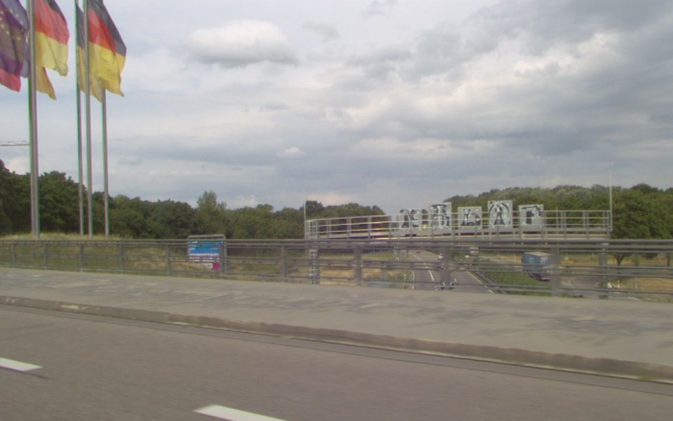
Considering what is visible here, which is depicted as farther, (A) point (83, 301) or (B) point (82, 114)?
(B) point (82, 114)

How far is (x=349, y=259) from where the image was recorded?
46.4 feet

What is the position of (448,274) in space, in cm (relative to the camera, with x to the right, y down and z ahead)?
(234, 128, 1259)

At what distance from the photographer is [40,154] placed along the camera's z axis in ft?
140

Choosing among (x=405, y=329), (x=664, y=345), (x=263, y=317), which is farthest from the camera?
(x=263, y=317)

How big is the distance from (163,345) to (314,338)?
2.12m

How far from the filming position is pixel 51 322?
1115cm

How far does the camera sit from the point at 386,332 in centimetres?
844

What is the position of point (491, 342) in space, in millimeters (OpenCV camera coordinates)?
(1981, 1614, 7707)

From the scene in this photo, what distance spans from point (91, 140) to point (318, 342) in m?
40.5

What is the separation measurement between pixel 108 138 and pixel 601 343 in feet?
153

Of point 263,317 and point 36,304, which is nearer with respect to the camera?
point 263,317

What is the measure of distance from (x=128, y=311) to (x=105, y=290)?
3488 mm

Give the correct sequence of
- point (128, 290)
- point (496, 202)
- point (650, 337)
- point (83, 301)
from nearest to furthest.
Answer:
point (650, 337) → point (83, 301) → point (128, 290) → point (496, 202)

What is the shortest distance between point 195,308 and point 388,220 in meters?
25.2

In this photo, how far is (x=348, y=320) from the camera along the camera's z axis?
960 cm

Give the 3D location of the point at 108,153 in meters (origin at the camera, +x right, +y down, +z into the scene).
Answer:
(-17.70, -4.23, 48.42)

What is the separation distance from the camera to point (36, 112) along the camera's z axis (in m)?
42.5

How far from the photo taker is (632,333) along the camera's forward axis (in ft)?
25.8

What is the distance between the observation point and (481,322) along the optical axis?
30.2ft

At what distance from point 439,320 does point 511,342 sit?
1866 mm

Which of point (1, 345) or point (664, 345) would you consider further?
point (1, 345)

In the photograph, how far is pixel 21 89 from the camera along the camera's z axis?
157 ft
